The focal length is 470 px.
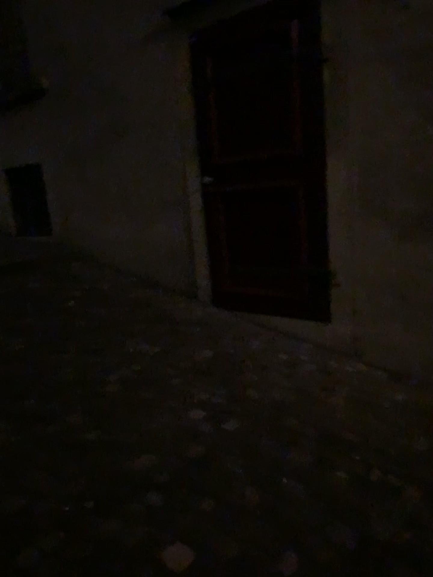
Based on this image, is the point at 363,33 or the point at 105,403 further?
the point at 363,33

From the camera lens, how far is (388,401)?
2521 mm

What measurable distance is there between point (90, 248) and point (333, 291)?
8.41ft

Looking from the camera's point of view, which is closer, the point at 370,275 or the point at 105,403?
the point at 105,403

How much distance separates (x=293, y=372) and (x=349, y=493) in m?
0.96

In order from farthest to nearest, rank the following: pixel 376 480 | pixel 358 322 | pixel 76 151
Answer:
pixel 76 151, pixel 358 322, pixel 376 480

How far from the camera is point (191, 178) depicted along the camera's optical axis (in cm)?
352

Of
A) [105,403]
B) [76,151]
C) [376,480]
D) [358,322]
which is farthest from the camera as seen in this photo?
[76,151]

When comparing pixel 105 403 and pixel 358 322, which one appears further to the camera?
pixel 358 322

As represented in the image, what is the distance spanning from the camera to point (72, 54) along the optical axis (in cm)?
414

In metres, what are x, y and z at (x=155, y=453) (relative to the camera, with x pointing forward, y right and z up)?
(1.98, -0.25, -0.72)

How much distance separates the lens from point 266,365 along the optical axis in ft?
9.34

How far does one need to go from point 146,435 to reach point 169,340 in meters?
1.02

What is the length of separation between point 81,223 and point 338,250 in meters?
2.70

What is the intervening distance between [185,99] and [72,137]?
1475 mm

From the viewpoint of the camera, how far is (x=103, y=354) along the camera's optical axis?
282 cm

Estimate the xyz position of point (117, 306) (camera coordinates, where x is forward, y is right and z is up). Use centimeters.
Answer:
(355, -74, -18)

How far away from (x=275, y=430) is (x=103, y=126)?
3.01 meters

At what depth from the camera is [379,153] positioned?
103 inches

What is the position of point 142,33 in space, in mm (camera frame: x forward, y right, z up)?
(3553, -555, 1877)

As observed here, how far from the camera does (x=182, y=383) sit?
2.58 m

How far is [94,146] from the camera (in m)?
4.20

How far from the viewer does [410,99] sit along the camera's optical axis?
2443 mm
